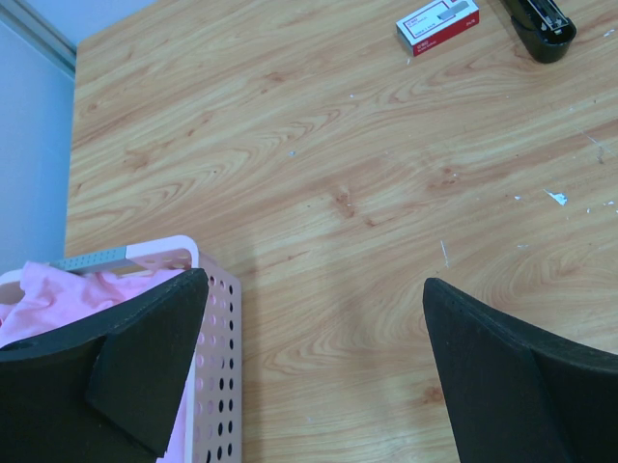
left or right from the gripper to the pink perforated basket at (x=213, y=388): left
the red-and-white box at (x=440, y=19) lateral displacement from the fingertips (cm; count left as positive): -11.4
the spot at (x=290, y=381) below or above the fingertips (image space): below
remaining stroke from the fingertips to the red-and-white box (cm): 30.7
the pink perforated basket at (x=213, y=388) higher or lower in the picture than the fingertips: lower
